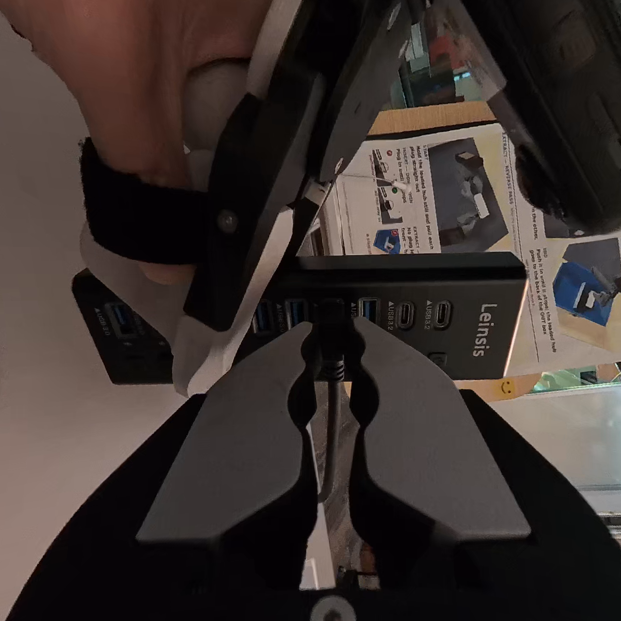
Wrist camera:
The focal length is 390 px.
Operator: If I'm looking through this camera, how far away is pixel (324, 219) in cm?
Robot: Approximately 43.2 centimeters
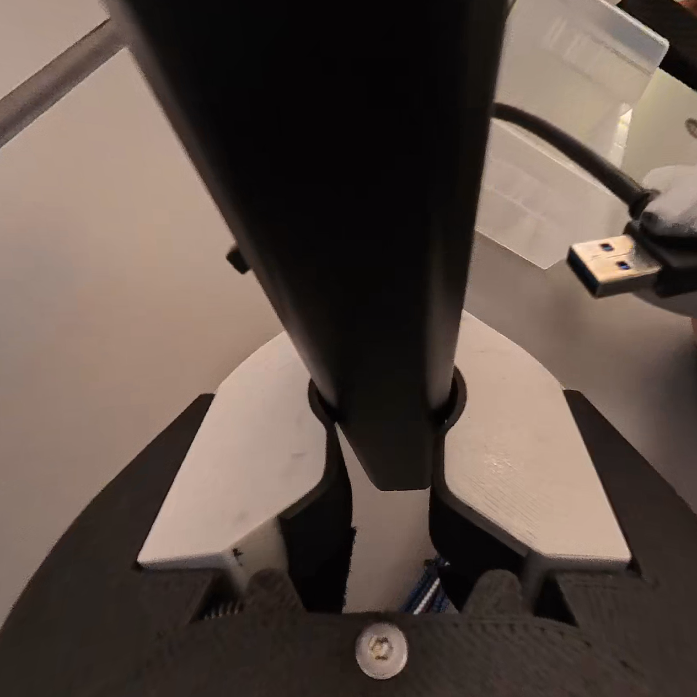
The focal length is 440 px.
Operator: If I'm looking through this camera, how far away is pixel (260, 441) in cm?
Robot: Approximately 8.4 centimeters
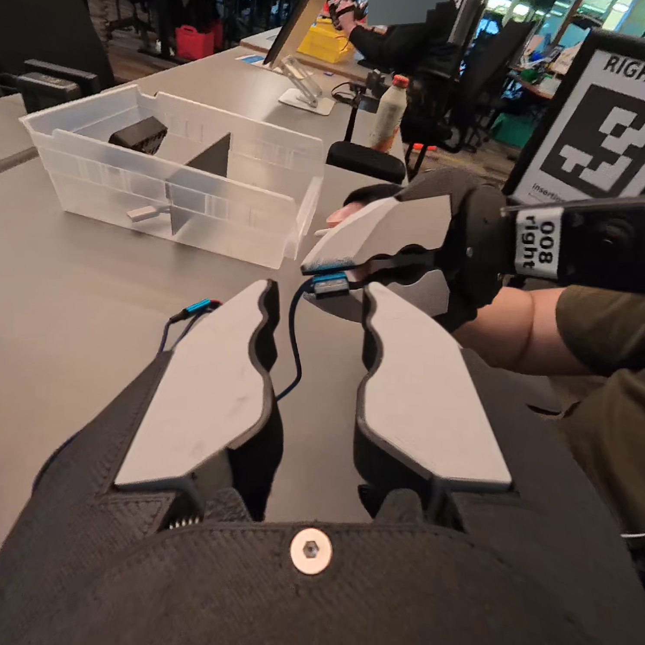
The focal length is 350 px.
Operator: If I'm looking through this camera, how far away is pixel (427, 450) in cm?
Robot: Approximately 6.9 centimeters
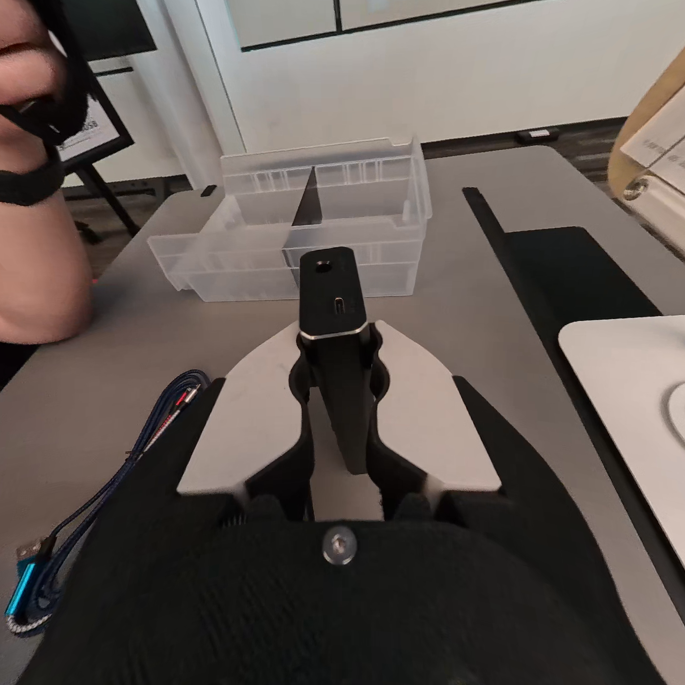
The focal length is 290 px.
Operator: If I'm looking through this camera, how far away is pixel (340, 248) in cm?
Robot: Approximately 12.8 centimeters
